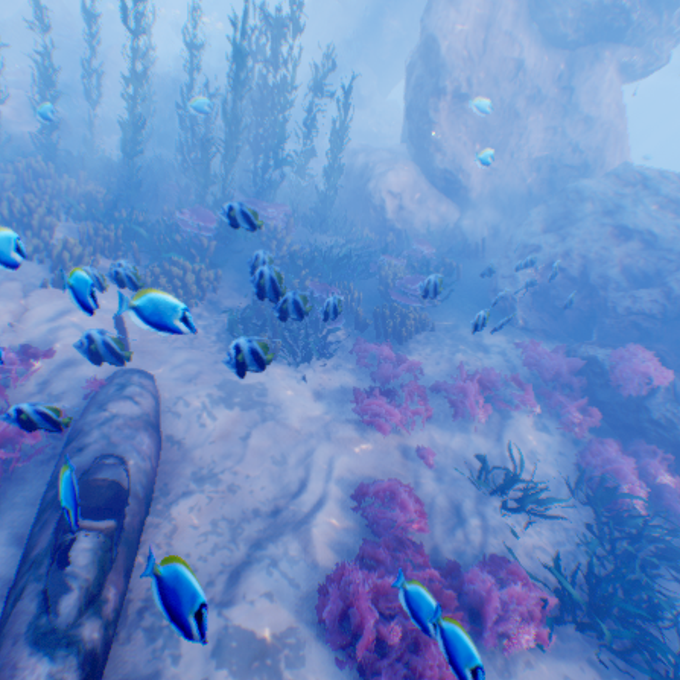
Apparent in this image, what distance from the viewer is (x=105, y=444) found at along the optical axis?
7.07 m

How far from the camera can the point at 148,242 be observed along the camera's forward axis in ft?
43.5

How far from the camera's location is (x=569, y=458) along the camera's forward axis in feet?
34.0

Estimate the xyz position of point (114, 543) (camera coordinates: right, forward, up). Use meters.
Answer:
(-2.96, 6.50, -2.68)

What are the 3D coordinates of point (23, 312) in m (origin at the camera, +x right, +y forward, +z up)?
(-6.37, 9.89, 0.56)

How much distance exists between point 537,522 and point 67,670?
759 centimetres

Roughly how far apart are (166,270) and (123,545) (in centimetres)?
742

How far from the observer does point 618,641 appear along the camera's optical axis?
7.30m

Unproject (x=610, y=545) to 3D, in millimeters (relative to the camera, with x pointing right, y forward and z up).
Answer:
(4793, 8601, -3619)

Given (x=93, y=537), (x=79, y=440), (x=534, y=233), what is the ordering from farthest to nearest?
(x=534, y=233)
(x=79, y=440)
(x=93, y=537)

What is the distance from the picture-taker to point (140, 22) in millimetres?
12205

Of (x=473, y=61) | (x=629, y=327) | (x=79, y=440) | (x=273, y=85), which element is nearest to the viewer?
(x=79, y=440)

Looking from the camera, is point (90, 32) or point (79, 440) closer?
point (79, 440)

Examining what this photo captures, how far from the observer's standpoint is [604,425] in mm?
11271

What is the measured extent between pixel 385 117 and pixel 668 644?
30.5 meters

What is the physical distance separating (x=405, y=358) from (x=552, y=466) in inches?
154

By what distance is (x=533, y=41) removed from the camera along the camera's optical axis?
17.3m

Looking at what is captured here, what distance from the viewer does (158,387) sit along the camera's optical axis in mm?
9416

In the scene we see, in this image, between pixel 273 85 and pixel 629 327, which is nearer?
pixel 629 327

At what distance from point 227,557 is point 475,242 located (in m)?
13.1

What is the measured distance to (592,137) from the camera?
58.1ft

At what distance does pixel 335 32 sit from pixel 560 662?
33679mm

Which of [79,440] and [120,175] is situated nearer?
[79,440]
